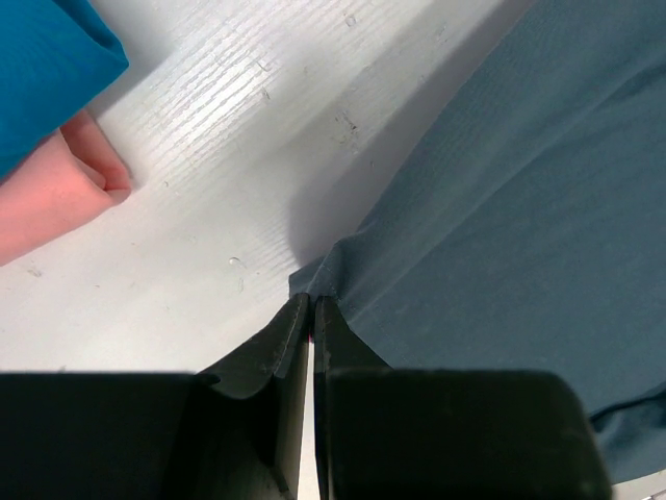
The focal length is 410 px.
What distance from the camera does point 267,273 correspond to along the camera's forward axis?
23.5 cm

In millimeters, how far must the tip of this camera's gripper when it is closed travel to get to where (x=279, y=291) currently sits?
94

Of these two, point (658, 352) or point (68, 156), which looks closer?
point (68, 156)

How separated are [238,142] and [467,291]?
0.16 m

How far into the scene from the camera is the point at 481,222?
22.5cm

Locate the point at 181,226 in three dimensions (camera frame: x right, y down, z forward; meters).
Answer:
(-0.079, -0.016, 0.219)

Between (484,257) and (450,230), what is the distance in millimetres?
32

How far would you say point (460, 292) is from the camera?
246mm

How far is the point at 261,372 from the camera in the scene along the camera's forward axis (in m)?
0.08

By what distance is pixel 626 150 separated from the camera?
0.704 feet

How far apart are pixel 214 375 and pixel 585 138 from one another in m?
0.22

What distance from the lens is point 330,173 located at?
0.21 m

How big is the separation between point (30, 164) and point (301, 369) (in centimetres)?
15.0

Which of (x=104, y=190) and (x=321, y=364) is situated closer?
(x=321, y=364)

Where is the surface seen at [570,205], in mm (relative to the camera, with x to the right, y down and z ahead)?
(136, -29, 226)

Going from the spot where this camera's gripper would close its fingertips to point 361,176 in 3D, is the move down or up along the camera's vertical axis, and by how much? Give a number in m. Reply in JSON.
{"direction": "up", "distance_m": 0.059}

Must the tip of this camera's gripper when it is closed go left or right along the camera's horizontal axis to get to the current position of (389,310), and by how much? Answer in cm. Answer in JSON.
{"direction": "right", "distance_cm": 4.3}

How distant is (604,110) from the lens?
0.667ft

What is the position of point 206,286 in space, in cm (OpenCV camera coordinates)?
(-7.1, 1.8, 23.6)

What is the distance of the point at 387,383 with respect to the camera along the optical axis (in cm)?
3.4

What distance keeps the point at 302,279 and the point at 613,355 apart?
0.22m

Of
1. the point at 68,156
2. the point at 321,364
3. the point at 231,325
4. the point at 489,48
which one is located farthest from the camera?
the point at 231,325

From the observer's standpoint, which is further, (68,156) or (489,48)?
(489,48)

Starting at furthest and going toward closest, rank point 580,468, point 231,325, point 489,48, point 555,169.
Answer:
point 231,325 > point 555,169 > point 489,48 > point 580,468

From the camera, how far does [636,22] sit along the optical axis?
182 mm

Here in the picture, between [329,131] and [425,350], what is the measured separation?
0.499ft

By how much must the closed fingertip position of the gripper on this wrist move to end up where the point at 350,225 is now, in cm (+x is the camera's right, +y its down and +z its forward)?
(1.8, -3.4, 7.6)
